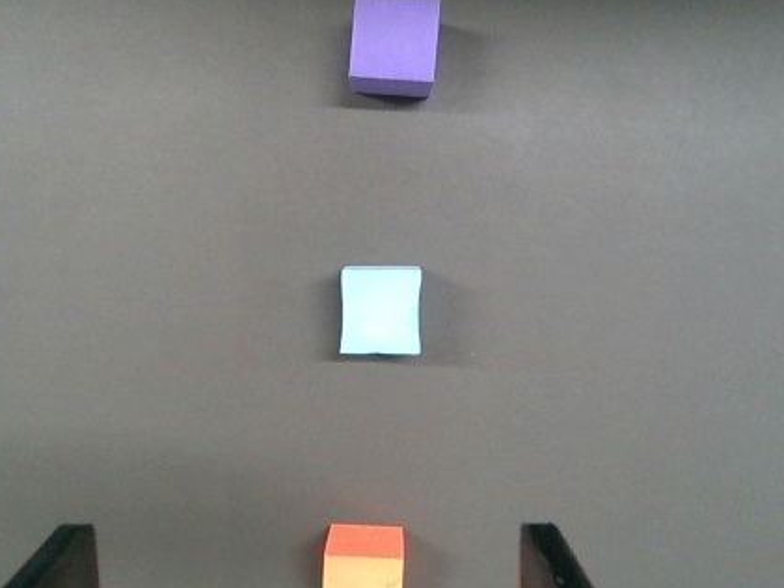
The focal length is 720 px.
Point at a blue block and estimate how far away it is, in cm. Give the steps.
Pixel: (380, 309)
Endpoints: (380, 267), (380, 358)
Span in the image = 358 − 267 = 91 px
True span ≈ 7.3 cm
Depth = focal length × true span / span in the image = 720 × 7.3 / 91 = 57.8 cm
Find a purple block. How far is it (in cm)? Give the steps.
Pixel: (395, 45)
Endpoints: (351, 42), (438, 48)
Span in the image = √((438 − 351)² + (48 − 42)²) = 87 px
True span ≈ 6.4 cm
Depth = focal length × true span / span in the image = 720 × 6.4 / 87 = 53.0 cm
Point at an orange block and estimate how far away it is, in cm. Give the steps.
Pixel: (364, 579)
Endpoints: (323, 579), (403, 582)
Span in the image = √((403 − 323)² + (582 − 579)²) = 80 px
True span ≈ 6.2 cm
Depth = focal length × true span / span in the image = 720 × 6.2 / 80 = 55.8 cm
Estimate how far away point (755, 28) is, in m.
0.562
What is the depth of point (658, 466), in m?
0.590
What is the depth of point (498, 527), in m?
0.603
